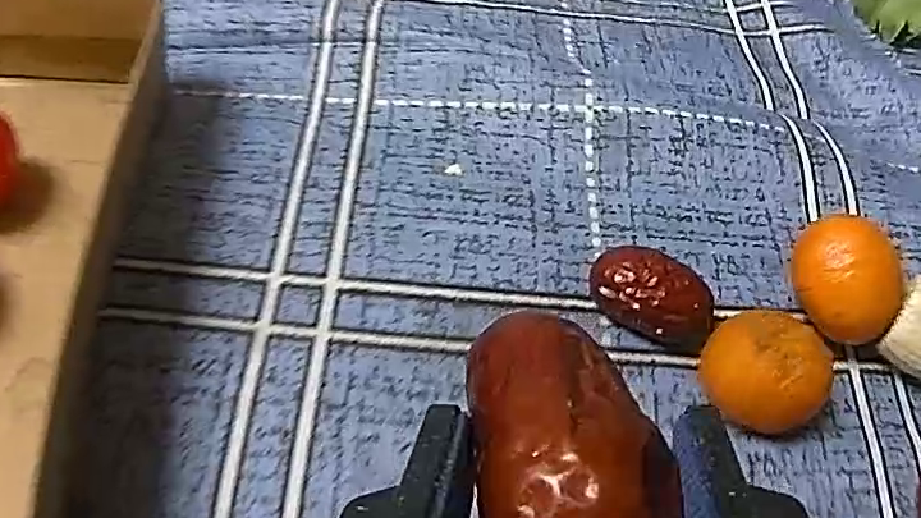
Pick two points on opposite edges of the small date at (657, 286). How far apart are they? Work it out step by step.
True size ≈ 2.1 cm
Opposite edges: (634, 331), (673, 257)
Size in pixels = √((673 - 634)² + (331 - 257)²) = 84 px
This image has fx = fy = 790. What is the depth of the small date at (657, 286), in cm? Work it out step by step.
Depth = focal length × true size / size in pixels = 790 × 2.1 / 84 = 19.8 cm
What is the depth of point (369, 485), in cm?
15.9
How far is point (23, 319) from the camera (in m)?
0.158
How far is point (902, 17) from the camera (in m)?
0.329
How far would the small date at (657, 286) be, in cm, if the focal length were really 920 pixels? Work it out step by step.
Depth = focal length × true size / size in pixels = 920 × 2.1 / 84 = 23.0 cm
